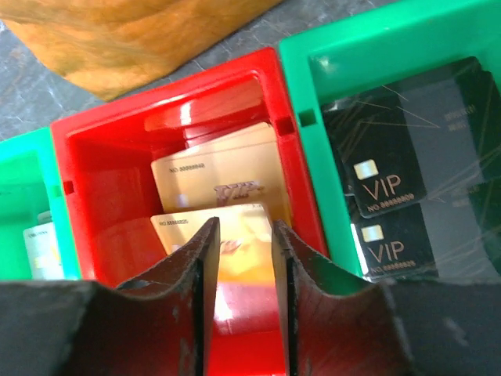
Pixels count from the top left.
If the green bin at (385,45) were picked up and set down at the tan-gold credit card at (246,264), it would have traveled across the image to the left.
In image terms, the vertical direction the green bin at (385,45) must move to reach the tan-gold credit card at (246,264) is down.
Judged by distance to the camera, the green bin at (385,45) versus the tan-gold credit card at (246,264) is closer.
